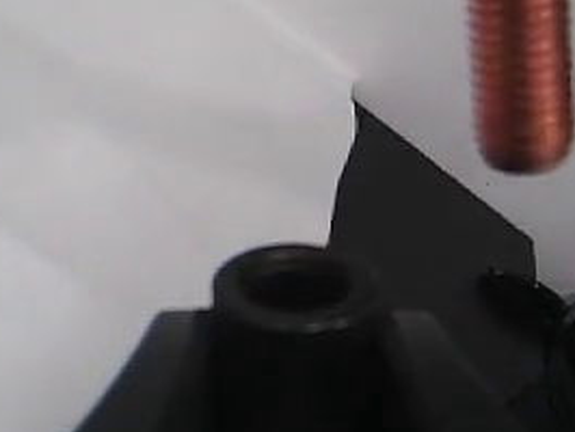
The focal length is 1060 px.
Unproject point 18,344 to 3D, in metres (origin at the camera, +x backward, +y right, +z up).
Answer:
(-0.446, -0.110, -0.052)

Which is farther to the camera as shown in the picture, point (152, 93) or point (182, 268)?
point (152, 93)

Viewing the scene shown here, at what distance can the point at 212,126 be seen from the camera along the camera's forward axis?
0.629 metres

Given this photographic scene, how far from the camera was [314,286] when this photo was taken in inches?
4.43

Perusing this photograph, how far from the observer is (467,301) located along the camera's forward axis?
0.700 metres

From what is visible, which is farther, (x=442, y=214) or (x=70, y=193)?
(x=442, y=214)

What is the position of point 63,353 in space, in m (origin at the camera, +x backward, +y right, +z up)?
(-0.458, -0.094, -0.057)

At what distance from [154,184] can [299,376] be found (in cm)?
46.7

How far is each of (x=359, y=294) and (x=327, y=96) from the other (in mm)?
641

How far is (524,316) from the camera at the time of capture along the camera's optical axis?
0.724m

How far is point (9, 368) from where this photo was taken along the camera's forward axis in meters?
0.436

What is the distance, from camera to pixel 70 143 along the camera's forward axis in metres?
0.540

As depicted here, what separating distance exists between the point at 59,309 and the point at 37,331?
0.056ft

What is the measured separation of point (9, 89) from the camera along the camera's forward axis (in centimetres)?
53.6

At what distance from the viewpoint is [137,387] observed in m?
0.098

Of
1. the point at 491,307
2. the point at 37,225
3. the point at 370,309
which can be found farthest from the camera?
the point at 491,307

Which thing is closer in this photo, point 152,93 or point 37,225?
point 37,225

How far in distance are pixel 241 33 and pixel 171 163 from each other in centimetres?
16.9

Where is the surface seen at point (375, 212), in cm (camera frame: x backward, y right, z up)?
(-69.5, 5.7, 0.2)

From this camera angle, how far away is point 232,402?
0.344 ft

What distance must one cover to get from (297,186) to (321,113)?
9.2cm

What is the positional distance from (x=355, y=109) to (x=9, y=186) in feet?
1.113

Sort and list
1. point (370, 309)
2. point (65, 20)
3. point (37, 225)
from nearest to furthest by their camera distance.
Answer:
point (370, 309) → point (37, 225) → point (65, 20)
